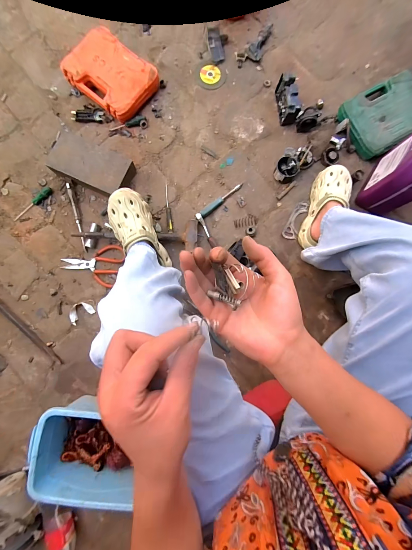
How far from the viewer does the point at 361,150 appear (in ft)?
2.525

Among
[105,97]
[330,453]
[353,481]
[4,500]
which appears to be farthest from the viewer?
[105,97]

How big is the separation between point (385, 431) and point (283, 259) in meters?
0.560

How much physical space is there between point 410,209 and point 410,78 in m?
0.381

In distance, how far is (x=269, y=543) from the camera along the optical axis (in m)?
0.233

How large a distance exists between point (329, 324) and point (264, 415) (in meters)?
0.391

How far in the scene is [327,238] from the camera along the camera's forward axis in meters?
0.662

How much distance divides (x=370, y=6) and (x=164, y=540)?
1364 millimetres

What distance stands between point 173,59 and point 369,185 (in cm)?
71.7

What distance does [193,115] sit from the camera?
799 millimetres

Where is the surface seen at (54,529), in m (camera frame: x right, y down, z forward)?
(-0.389, 0.651, 0.654)

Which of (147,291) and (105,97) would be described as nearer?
(147,291)

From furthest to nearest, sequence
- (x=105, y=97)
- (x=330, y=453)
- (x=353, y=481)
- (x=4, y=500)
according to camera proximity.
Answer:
(x=105, y=97) → (x=4, y=500) → (x=330, y=453) → (x=353, y=481)

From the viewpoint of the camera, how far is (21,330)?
2.428ft

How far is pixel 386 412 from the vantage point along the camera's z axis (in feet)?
0.929

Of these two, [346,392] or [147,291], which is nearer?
[346,392]

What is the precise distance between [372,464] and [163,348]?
0.893 ft

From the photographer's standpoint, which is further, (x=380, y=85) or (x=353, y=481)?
(x=380, y=85)

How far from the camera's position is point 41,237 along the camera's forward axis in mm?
768

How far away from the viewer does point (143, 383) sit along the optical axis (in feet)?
0.609

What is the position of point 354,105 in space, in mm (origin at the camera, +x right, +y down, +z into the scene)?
(436, -496, 747)

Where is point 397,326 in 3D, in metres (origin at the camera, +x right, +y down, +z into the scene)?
(0.265, 0.070, 0.353)

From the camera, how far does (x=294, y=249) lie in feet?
2.554
